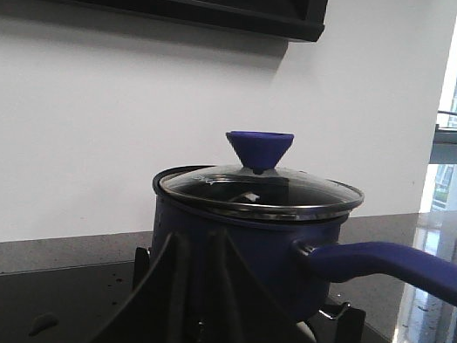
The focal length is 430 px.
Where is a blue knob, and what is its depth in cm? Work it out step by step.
Pixel: (260, 150)
Edge pixels: (258, 173), (260, 132)
Apparent size = √((260 − 258)² + (173 − 132)²) = 41 px
True size ≈ 3.6 cm
Depth = focal length × true size / apparent size = 430 × 3.6 / 41 = 37.8 cm
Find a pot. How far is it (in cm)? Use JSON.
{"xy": [281, 216], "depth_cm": 29.2}
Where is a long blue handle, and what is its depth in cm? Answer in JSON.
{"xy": [335, 263], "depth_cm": 27.2}
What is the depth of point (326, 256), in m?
0.279
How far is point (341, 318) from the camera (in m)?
0.349
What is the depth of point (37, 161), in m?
0.548
